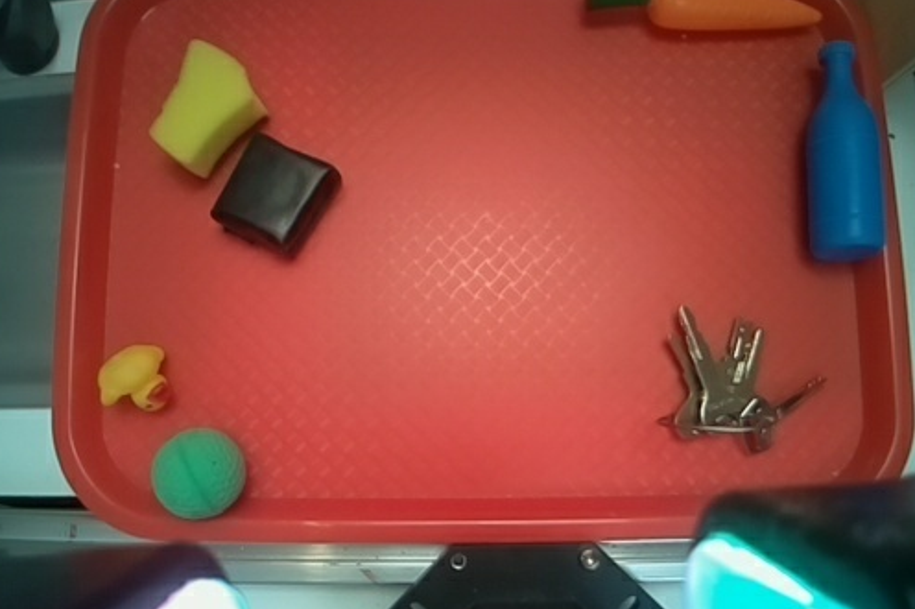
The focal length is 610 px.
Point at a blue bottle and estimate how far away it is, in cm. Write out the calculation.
Position in the image: (845, 155)
Edges: (807, 152), (880, 152)
Size in the image = 880 − 807 = 73 px
Physical size ≈ 3.3 cm
Distance from the camera = focal length × physical size / size in the image = 610 × 3.3 / 73 = 27.6 cm
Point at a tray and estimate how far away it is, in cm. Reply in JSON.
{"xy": [469, 250], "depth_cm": 29.8}
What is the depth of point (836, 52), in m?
0.29
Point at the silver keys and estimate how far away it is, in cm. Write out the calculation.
Position in the image: (725, 384)
Edges: (732, 435), (754, 324)
Size in the image = √((754 − 732)² + (435 − 324)²) = 113 px
Physical size ≈ 5.6 cm
Distance from the camera = focal length × physical size / size in the image = 610 × 5.6 / 113 = 30.2 cm
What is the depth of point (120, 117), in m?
0.30
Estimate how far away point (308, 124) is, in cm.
30.2
